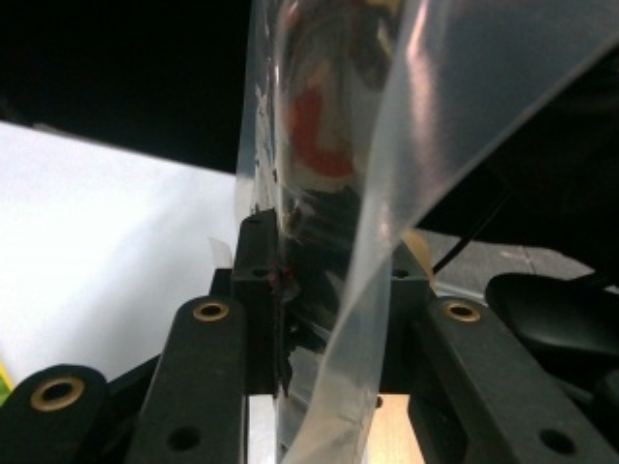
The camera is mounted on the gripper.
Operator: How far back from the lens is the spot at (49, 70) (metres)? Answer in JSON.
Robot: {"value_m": 0.960}
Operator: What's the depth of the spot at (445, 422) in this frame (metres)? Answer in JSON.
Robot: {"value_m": 0.062}
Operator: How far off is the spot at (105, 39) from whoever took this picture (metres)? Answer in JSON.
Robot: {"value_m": 0.867}
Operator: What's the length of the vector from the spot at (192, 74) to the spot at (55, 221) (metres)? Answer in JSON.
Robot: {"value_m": 0.581}
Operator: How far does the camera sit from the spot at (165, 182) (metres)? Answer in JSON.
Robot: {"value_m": 0.436}
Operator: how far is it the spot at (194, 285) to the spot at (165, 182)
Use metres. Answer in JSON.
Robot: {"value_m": 0.155}
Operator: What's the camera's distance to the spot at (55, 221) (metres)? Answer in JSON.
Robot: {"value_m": 0.352}
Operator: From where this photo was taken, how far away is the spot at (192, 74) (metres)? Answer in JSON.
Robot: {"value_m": 0.840}
